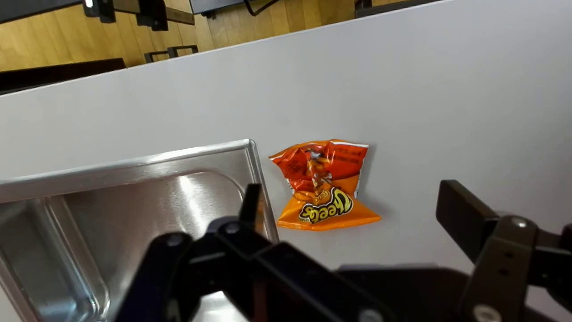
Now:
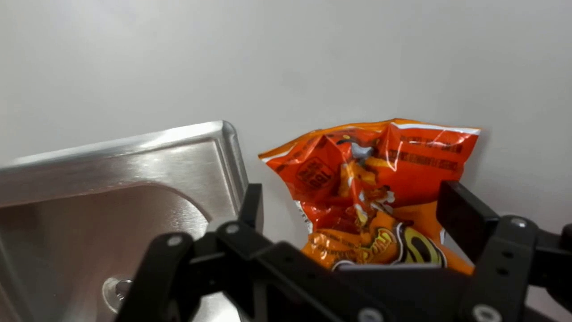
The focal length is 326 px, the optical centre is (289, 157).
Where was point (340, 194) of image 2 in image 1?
[307, 174]
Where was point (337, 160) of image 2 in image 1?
[304, 159]
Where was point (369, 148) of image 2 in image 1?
[319, 154]
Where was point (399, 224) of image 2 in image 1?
[333, 188]
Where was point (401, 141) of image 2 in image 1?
[334, 150]
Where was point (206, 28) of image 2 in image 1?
[242, 95]
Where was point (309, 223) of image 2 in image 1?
[292, 189]
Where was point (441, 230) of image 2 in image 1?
[354, 191]
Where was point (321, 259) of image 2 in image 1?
[298, 203]
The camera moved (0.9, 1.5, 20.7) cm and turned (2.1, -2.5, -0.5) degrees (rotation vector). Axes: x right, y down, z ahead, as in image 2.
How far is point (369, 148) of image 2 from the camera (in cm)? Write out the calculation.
In image 1: (319, 154)
Lens distortion: small
Corrected for the turn = (319, 154) rotated by (-2.1, 2.5, 0.5) degrees = (333, 166)
Parallax in x = 333 − 369 = -36 px
Pixels from centre = 333 − 289 = 44 px
Depth = (focal length × move right − pixels from centre × move ahead) ÷ parallax = (326 × 0.9 − 44 × 20.7) ÷ (-36) = (293.4 − 910.8) ÷ (-36) = -617.4 ÷ (-36) = 17.1 cm
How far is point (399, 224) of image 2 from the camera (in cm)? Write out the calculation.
In image 1: (333, 188)
Lens distortion: small
Corrected for the turn = (333, 188) rotated by (-2.1, 2.5, 0.5) degrees = (347, 201)
Parallax in x = 347 − 399 = -52 px
Pixels from centre = 347 − 289 = 58 px
Depth = (focal length × move right − pixels from centre × move ahead) ÷ parallax = (326 × 0.9 − 58 × 20.7) ÷ (-52) = (293.4 − 1200.6) ÷ (-52) = -907.2 ÷ (-52) = 17.4 cm
